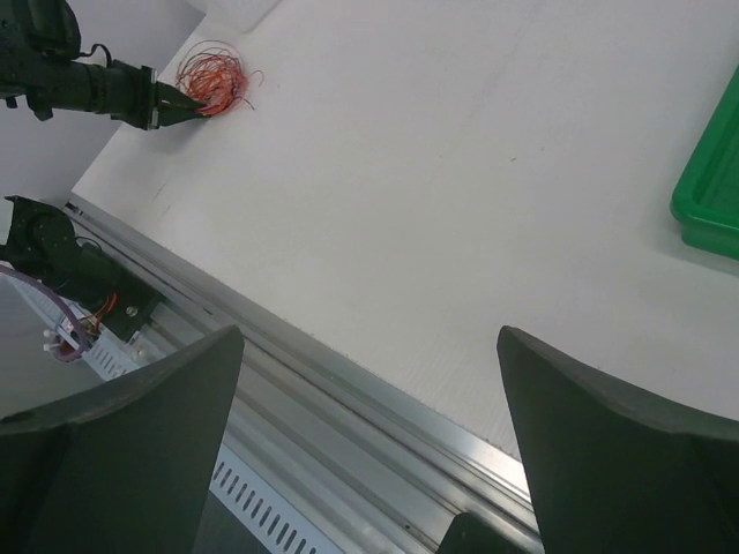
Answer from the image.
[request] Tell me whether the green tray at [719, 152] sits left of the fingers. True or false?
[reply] False.
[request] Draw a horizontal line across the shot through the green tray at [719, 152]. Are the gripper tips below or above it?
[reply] Below.
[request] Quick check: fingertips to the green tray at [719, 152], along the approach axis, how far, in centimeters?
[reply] 19.0 cm.
